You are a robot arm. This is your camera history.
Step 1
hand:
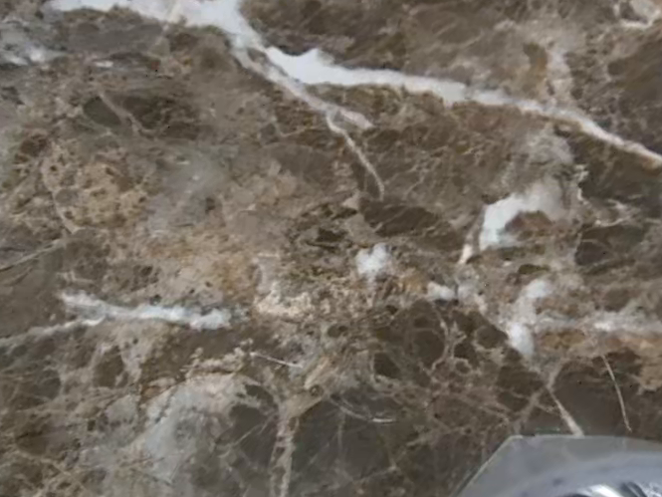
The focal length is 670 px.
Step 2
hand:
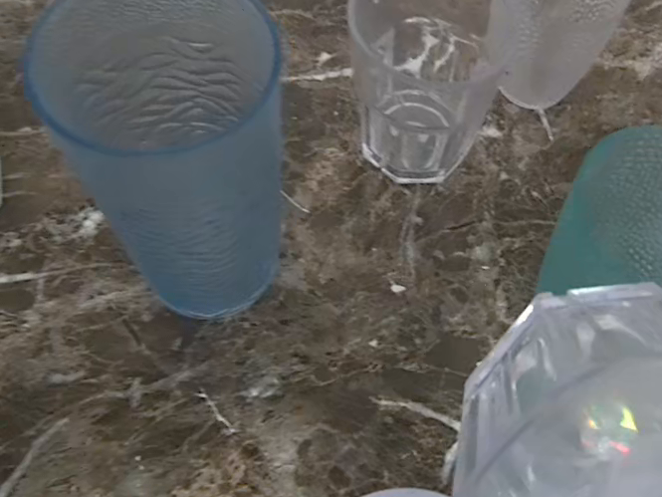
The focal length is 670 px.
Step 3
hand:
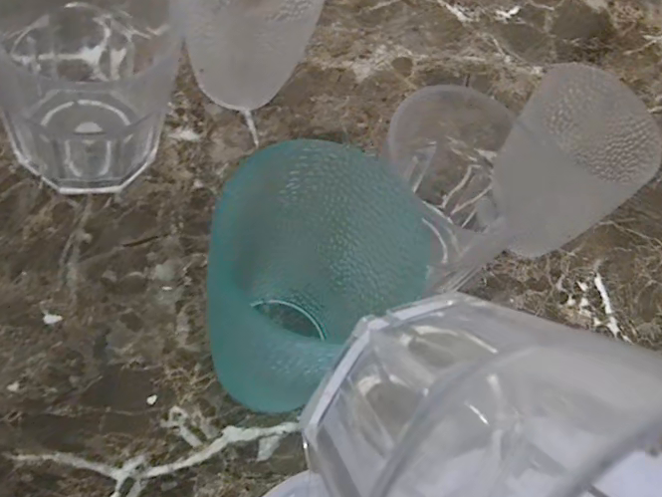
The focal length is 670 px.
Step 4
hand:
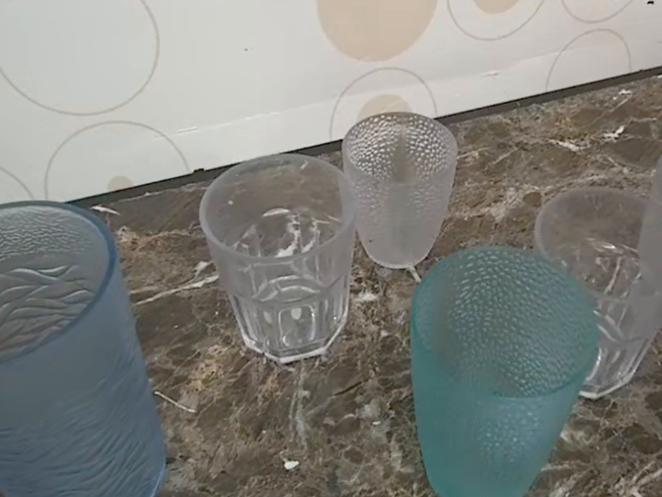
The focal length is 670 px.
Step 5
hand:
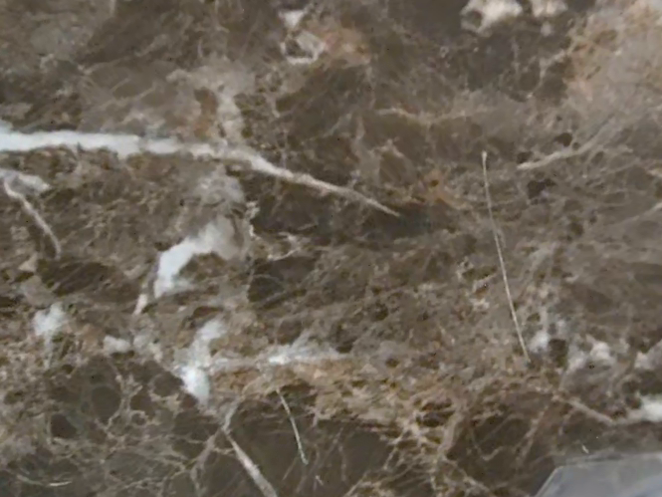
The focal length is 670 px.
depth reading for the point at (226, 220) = 188 mm
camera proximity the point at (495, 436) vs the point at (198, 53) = The point at (495, 436)
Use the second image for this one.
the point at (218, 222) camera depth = 265 mm
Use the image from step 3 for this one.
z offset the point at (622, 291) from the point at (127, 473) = 108 mm
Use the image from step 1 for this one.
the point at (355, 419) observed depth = 178 mm
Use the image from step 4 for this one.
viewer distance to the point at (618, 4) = 606 mm
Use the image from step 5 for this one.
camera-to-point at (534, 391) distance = 163 mm
